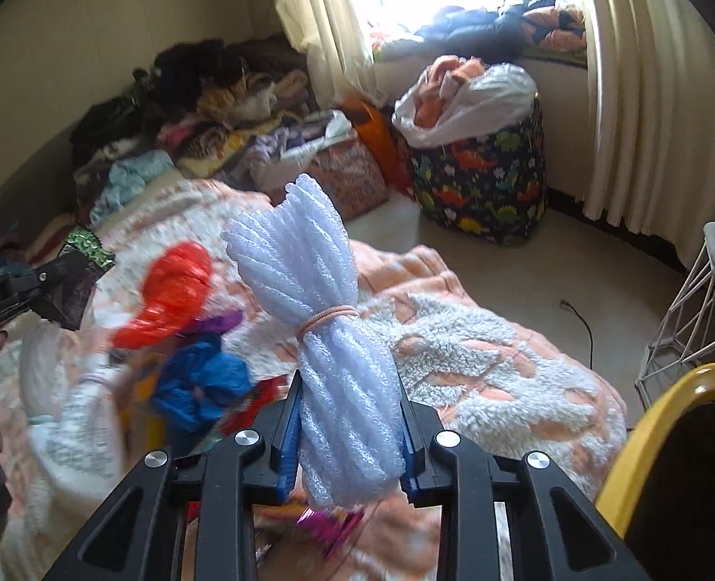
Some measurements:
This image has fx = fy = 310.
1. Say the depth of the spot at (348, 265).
12.6 centimetres
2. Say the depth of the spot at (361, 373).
9.3 centimetres
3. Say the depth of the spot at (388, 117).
136.9 centimetres
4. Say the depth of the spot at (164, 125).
112.9 centimetres
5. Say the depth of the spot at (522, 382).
15.7 centimetres
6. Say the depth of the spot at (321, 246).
12.6 centimetres
